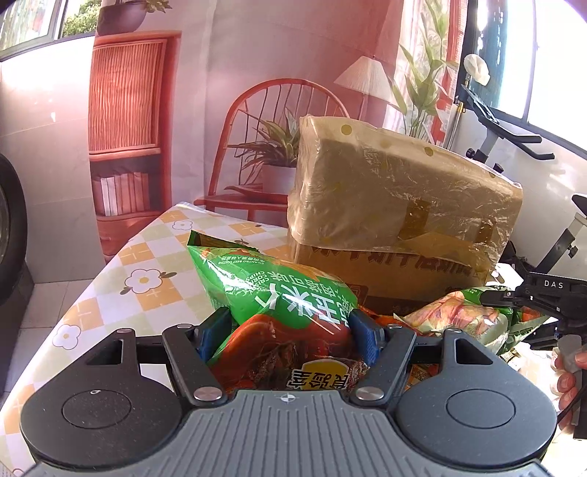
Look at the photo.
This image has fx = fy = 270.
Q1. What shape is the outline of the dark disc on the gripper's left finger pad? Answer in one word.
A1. Round

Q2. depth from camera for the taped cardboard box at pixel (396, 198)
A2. 26.2 centimetres

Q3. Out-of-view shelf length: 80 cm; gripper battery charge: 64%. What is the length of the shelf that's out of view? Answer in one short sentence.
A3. The out-of-view shelf is 80 cm long.

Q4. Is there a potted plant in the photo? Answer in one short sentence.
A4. Yes, there is a potted plant in the photo.

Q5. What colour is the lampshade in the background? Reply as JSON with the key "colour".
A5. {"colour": "white"}

